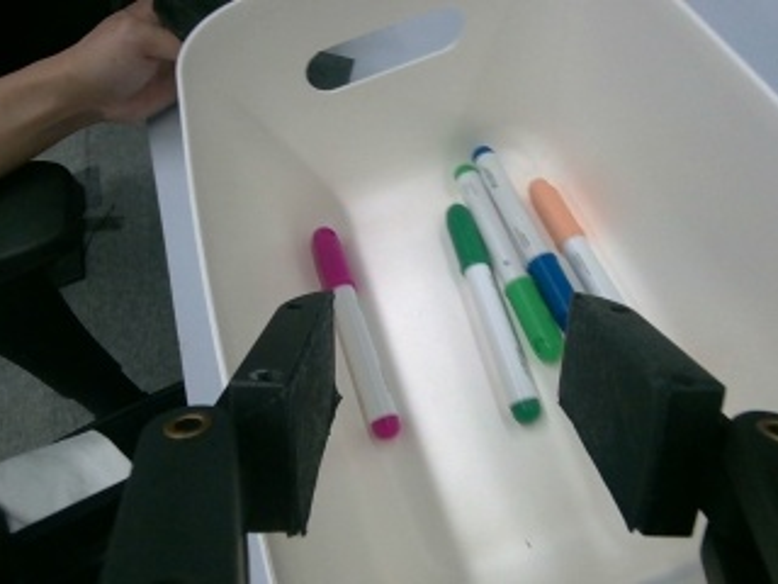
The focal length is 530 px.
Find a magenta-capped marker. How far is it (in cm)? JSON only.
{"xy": [382, 419], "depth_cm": 26.7}
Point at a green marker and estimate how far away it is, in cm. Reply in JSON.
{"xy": [540, 327], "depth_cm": 27.1}
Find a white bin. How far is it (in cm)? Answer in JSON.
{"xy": [754, 249], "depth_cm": 19.3}
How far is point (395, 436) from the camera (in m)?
0.274
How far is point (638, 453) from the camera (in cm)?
7.5
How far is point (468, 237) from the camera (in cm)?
30.2
